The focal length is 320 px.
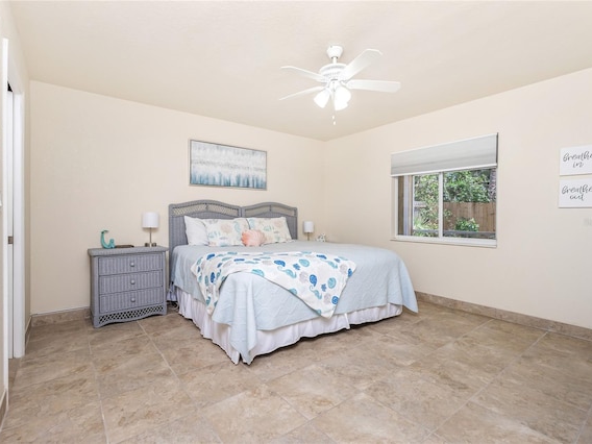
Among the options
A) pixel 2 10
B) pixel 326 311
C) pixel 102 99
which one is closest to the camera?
pixel 2 10

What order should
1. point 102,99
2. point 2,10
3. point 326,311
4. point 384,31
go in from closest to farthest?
point 2,10, point 384,31, point 326,311, point 102,99

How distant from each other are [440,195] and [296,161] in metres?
2.28

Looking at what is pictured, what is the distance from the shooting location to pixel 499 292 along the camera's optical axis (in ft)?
11.6

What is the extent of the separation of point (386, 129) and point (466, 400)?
3.61 metres

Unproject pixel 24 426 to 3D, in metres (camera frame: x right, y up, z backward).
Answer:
(-1.43, -1.08, -1.63)

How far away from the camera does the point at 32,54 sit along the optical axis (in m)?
2.61

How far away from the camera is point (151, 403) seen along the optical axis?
6.07 feet

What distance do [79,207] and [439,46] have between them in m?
3.77

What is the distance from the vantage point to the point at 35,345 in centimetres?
264

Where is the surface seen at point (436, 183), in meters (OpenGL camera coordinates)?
(1.85, 0.50, -4.25)

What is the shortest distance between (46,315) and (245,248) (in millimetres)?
2129

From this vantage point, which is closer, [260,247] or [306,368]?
[306,368]

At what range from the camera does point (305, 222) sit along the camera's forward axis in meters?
5.17

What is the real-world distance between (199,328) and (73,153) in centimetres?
231

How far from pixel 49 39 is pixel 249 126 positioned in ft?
8.55

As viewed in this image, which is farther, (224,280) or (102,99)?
(102,99)

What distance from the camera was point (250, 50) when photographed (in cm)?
253

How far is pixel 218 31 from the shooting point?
2.28 m

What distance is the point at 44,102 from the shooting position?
3178 mm

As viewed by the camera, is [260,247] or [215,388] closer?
[215,388]

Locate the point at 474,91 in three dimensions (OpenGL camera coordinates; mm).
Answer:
(1890, 1386, -3411)

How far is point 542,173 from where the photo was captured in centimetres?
321
